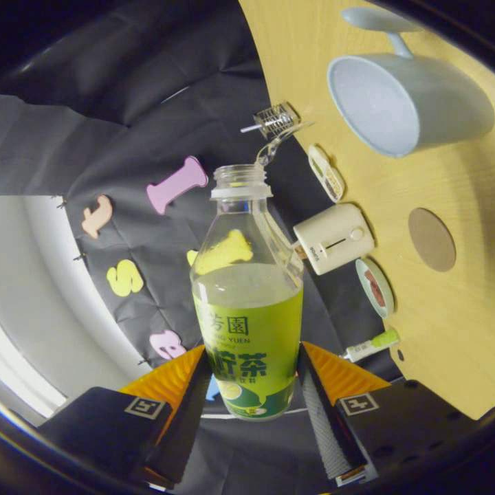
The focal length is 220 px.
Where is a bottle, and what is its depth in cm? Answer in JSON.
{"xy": [247, 270], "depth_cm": 9.8}
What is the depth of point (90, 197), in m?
0.921
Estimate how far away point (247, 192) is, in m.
0.101
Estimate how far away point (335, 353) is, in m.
0.833
